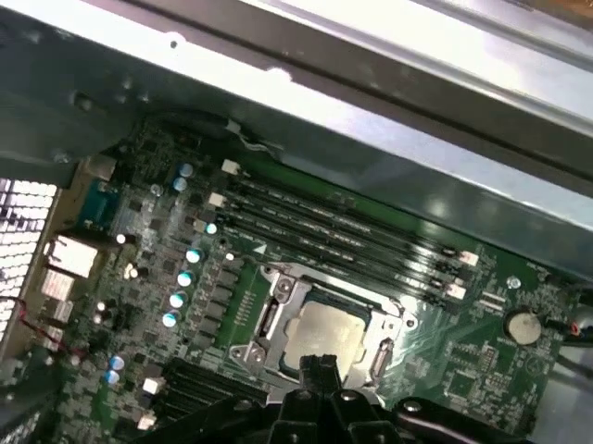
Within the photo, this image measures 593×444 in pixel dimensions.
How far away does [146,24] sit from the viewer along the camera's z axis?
77 mm

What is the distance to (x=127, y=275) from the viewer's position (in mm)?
226

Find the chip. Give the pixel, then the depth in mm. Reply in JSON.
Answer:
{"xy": [326, 335], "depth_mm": 222}

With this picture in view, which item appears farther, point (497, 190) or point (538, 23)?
point (538, 23)

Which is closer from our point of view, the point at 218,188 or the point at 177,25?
the point at 177,25

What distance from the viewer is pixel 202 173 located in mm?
228

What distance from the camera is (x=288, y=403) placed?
10.5 cm

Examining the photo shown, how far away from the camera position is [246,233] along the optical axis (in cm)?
22.7

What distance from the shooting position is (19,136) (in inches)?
5.19

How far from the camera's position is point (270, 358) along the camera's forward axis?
0.223m

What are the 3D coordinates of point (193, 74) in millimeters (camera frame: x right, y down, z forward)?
(-22, -33, 78)

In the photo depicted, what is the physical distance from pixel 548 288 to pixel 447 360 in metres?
0.079

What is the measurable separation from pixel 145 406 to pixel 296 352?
9.3cm

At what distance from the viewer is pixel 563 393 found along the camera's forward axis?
24.7 centimetres

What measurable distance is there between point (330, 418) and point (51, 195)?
0.175 m

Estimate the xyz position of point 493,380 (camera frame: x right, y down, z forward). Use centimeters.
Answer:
(12.6, 9.8, 23.2)

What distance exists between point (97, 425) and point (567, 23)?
0.402 m

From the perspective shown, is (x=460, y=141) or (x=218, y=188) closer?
(x=460, y=141)
